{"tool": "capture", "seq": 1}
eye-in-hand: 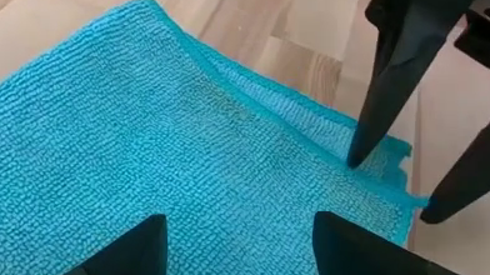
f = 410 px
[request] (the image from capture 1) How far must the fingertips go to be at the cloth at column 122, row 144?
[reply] approximately 2.7 inches
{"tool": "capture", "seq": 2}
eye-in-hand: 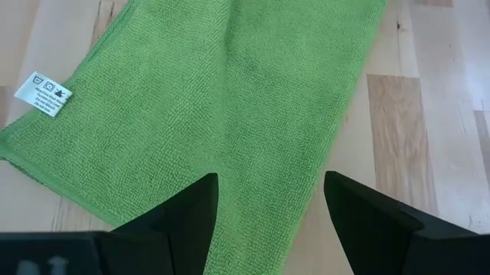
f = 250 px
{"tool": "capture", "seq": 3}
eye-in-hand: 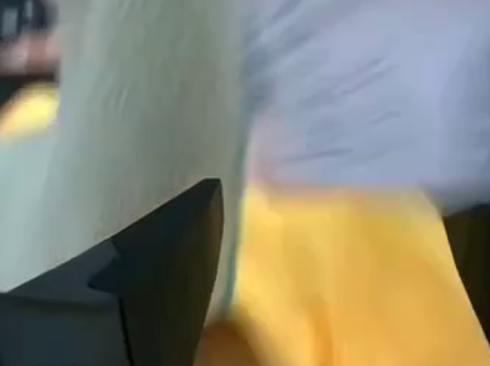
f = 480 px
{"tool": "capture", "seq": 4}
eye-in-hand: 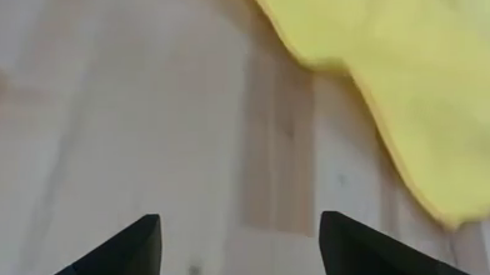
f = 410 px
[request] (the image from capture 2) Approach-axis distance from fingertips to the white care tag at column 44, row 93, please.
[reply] approximately 2.9 inches
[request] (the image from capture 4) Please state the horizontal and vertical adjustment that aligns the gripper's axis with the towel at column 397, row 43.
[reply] right by 4.6 inches; up by 1.5 inches
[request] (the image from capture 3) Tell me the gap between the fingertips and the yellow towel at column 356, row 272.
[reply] approximately 7.1 inches
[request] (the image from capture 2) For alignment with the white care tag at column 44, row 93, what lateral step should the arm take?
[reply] left by 6.0 inches
